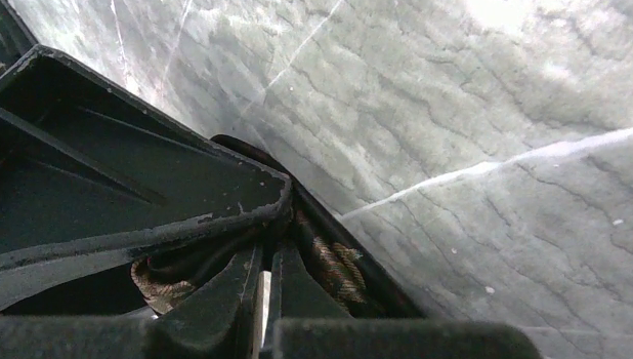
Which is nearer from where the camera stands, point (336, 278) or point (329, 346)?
point (329, 346)

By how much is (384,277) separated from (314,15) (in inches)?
2.69

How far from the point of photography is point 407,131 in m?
0.089

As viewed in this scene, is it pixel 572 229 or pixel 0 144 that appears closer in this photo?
pixel 572 229

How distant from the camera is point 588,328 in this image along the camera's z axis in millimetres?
79

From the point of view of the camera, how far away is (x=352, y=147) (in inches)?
4.13

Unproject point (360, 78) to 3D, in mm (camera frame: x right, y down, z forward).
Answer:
(9, -20, 91)

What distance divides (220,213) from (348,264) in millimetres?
38

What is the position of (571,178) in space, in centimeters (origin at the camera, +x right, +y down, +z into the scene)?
(3.8, 0.0, 6.8)

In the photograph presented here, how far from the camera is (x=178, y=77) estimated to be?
0.545ft

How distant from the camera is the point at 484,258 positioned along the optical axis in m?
0.090

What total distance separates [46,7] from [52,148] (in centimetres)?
23.2

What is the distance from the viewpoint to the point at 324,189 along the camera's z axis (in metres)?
0.124

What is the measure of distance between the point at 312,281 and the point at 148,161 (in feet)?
0.197

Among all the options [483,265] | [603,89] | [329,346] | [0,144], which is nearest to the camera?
[329,346]

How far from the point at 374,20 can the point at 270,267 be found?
6.3 cm

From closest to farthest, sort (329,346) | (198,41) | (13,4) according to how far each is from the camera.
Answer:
(329,346) → (198,41) → (13,4)

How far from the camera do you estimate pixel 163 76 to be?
178 millimetres

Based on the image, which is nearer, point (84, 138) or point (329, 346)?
point (329, 346)

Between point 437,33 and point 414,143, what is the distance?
2.3 cm

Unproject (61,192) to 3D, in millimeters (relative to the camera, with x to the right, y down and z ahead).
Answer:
(-67, 3, 113)

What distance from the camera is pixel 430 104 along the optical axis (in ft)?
0.265

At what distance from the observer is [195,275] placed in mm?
126
